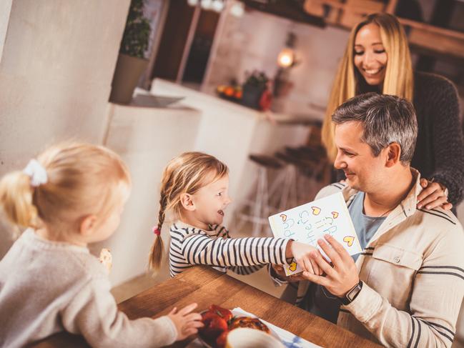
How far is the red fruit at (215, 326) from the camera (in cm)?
104.8
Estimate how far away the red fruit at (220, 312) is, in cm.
110.5
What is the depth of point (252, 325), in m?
1.061
